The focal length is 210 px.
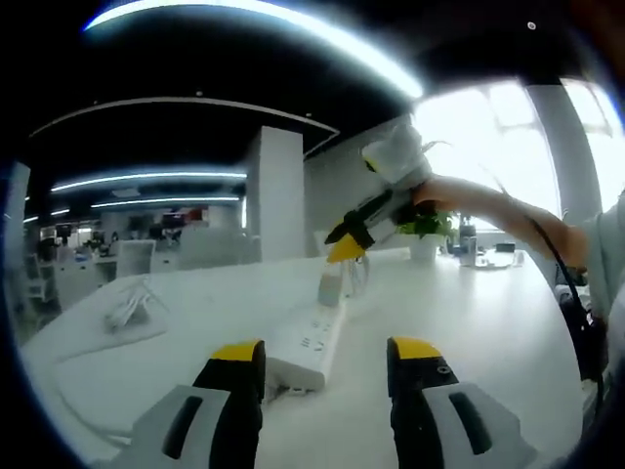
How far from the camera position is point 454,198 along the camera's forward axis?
0.222 m

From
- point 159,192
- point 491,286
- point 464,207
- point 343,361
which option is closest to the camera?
point 343,361

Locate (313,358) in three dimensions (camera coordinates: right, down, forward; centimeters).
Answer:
(-0.7, 9.8, 16.0)

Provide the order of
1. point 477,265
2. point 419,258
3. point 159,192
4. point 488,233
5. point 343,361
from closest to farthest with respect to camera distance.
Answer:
point 343,361 → point 477,265 → point 419,258 → point 488,233 → point 159,192

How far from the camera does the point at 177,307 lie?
0.329m

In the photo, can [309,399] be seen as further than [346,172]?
No

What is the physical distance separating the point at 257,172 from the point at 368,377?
2653 mm

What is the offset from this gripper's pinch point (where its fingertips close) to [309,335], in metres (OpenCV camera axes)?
(-0.010, 0.043, 0.074)

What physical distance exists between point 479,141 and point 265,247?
2775 mm

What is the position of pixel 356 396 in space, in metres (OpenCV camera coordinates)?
(0.030, 0.127, 0.138)

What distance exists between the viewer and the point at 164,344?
0.190 meters

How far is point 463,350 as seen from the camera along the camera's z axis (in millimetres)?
174

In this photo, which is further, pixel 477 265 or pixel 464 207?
pixel 477 265

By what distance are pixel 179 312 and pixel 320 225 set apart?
9.999ft

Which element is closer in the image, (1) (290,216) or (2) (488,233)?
(2) (488,233)

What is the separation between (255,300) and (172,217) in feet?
14.933

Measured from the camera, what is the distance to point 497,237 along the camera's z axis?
1.362m

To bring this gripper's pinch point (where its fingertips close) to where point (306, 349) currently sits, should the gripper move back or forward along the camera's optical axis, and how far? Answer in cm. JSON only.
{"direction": "forward", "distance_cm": 4.6}

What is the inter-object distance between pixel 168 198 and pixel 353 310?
15.685ft

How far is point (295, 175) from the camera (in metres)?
2.629

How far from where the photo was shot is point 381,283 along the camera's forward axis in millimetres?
525

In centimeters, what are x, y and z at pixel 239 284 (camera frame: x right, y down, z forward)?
(-23.2, 11.4, 54.7)

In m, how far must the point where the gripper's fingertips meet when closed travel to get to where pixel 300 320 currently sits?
0.118

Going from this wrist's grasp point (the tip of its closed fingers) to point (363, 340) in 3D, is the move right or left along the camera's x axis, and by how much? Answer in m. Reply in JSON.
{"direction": "right", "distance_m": 0.056}

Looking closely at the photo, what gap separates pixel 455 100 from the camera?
1.485 metres

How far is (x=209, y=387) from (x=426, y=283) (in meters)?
0.539

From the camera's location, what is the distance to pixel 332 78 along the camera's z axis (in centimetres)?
170.3
